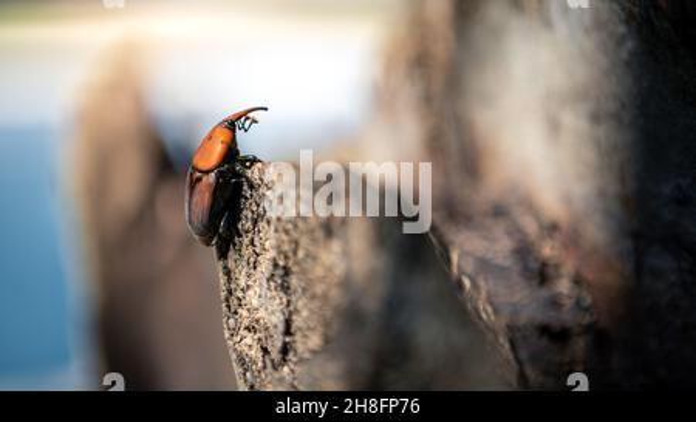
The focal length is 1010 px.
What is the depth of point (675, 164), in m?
0.22
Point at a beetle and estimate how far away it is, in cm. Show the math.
Pixel: (217, 178)
Edge pixels: (200, 241), (237, 112)
Span in the image = √((237 - 200)² + (241 - 112)²) = 134 px
Actual span ≈ 3.0 cm
Depth = focal length · actual span / span in the image = 1010 · 3.0 / 134 = 22.6 cm
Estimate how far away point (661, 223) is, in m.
0.22
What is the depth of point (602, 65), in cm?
21.9
